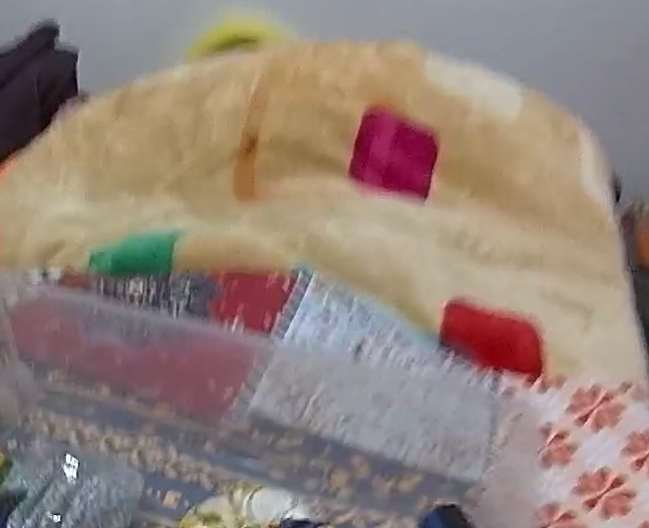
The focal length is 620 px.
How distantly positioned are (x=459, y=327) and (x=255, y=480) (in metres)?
0.258

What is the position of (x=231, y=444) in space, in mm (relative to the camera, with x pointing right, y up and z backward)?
(-43, -85, -283)

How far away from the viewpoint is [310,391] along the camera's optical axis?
0.255 meters

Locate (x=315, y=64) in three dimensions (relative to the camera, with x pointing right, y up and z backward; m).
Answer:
(-0.004, 0.224, -0.676)

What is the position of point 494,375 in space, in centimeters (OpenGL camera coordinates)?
(12.9, -7.9, -44.8)

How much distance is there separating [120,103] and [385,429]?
60.7cm

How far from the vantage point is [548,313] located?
0.517 metres

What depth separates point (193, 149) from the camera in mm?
644

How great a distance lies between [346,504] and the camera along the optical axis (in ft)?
0.868

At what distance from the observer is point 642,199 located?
146.3 centimetres

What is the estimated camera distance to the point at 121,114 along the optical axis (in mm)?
704

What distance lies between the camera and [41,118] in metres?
0.792

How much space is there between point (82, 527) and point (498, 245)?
1.518 ft

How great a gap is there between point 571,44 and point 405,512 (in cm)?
132.8

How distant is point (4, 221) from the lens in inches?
23.91

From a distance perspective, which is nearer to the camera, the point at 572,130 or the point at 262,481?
the point at 262,481

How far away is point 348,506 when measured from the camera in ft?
0.865

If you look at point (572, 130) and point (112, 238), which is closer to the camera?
point (112, 238)

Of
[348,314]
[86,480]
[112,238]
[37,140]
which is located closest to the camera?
[86,480]

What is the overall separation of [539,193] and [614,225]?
104 millimetres

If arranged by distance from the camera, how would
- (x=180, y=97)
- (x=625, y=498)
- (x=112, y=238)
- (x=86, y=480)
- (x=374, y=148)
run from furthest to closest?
(x=180, y=97) > (x=374, y=148) > (x=112, y=238) > (x=625, y=498) > (x=86, y=480)

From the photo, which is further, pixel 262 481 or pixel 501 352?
pixel 501 352

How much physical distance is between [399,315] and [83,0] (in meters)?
1.326
